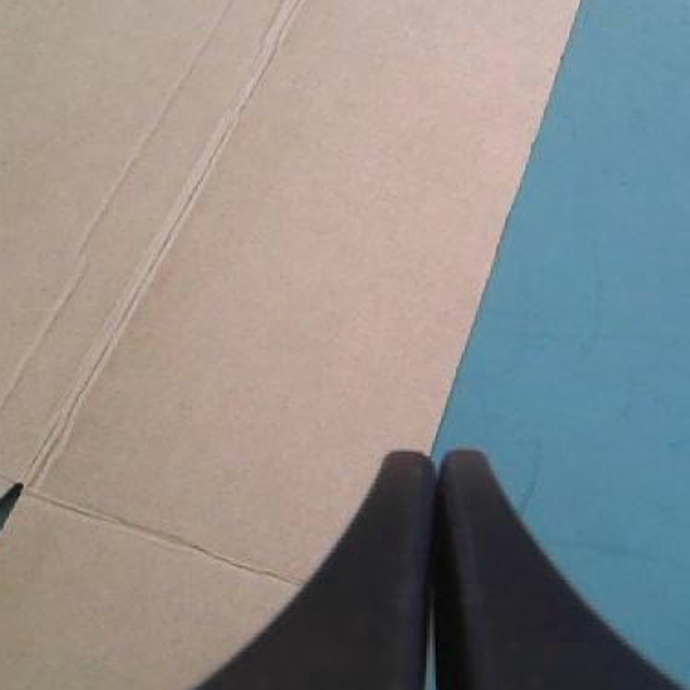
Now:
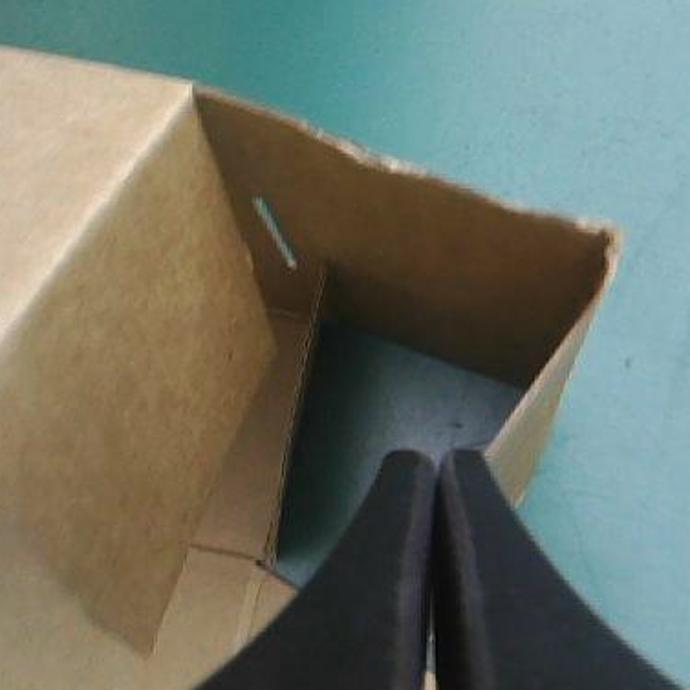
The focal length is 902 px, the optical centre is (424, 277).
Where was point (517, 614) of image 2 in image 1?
on the gripper
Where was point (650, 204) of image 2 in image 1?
out of view
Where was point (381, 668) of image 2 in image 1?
on the gripper
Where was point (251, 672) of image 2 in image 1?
on the gripper
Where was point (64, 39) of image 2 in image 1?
out of view
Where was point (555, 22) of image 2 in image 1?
out of view
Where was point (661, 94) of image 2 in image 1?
out of view
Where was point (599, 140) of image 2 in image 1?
out of view
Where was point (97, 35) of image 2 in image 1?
out of view
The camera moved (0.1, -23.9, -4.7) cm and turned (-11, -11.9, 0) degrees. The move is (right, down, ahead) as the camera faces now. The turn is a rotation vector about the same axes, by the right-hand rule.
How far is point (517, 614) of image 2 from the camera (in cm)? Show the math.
Same point in image 1: it moves with the camera, so can't triangulate
Depth ≈ 8.0 cm
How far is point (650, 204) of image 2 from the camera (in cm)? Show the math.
Same point in image 1: out of view, so can't triangulate
Depth ≈ 38.4 cm
